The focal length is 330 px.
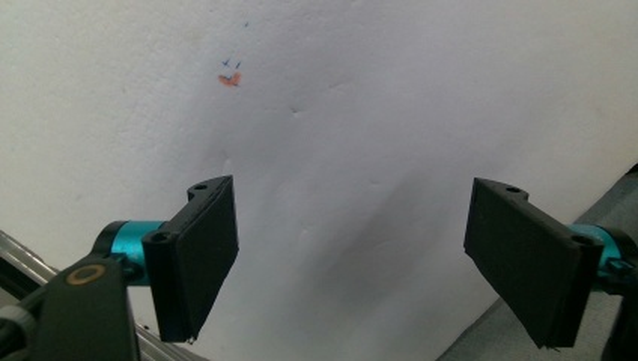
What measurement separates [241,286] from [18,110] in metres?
0.13

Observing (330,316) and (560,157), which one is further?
(330,316)

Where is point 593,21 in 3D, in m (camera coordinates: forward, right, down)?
(0.114, 0.097, -0.056)

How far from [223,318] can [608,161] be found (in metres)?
0.18

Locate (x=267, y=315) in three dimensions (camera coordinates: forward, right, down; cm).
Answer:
(16.0, -2.6, 6.6)

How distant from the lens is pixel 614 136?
121 millimetres

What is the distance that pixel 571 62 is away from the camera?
118 mm

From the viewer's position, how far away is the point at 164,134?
0.15 m

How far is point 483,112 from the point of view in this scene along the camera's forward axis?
12.6 centimetres

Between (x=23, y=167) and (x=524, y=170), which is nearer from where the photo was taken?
(x=524, y=170)

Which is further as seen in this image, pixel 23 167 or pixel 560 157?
pixel 23 167

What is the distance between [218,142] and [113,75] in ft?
0.18

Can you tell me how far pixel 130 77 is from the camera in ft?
0.46

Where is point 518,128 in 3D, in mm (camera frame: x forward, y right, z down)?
(125, 77, -20)

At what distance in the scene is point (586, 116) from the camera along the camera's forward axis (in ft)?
0.40

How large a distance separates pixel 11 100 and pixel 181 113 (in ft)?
0.28

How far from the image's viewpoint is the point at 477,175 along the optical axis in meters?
0.13

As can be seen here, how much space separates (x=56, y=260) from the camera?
0.556ft

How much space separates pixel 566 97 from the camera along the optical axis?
4.75 inches

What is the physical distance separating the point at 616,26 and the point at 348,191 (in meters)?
0.11

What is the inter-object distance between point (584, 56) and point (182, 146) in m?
0.16
